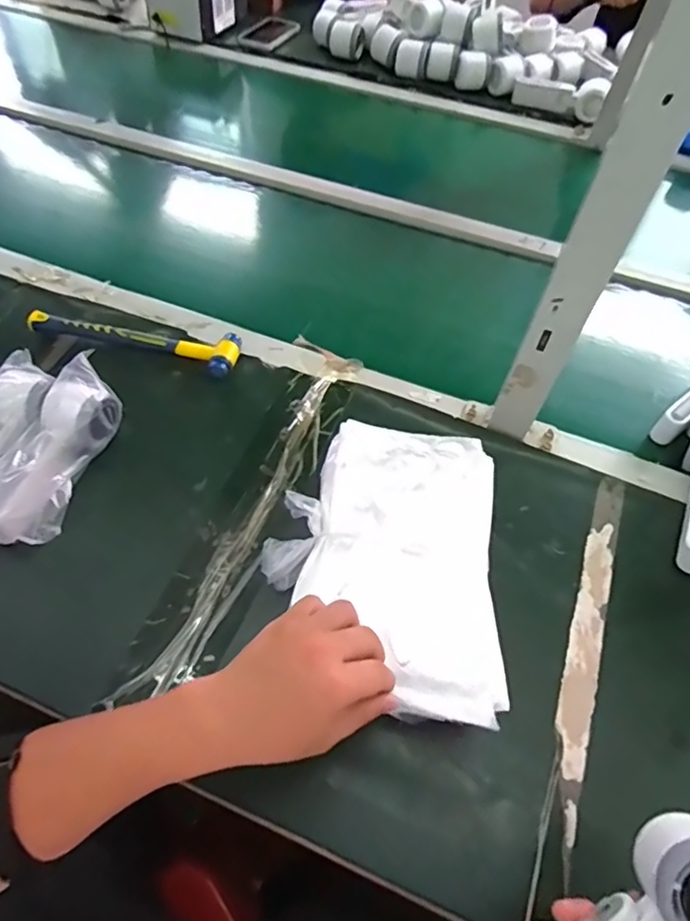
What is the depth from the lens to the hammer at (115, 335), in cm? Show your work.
Edges: (29, 327), (240, 352)
Real size across the view ≈ 24.6 cm
Apparent size = √((240 − 29)² + (352 − 327)²) = 212 px
Focal length ≈ 570 px
Depth = focal length × real size ÷ apparent size = 570 × 24.6 ÷ 212 = 66.1 cm
